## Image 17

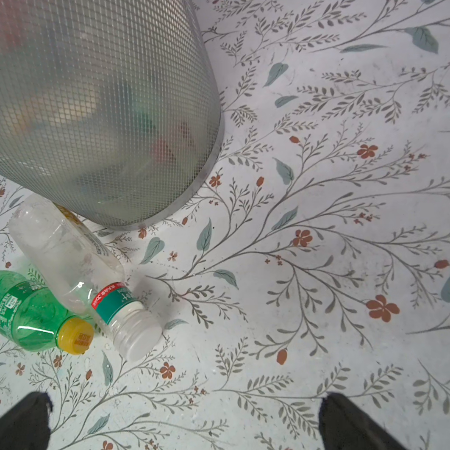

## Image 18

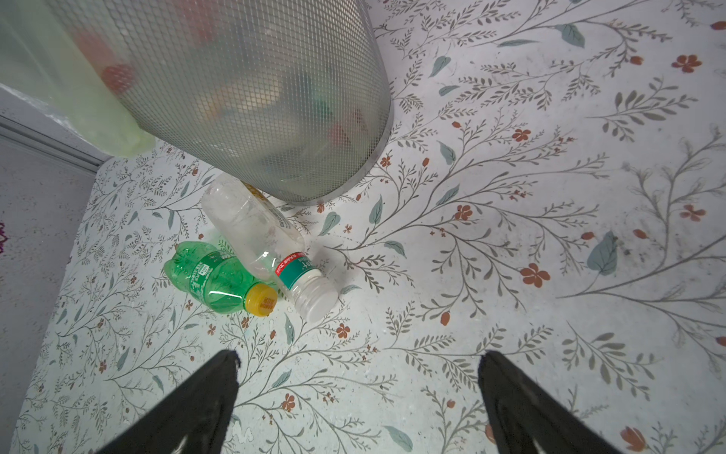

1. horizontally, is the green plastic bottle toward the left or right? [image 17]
left
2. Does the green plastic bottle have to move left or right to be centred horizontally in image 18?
right
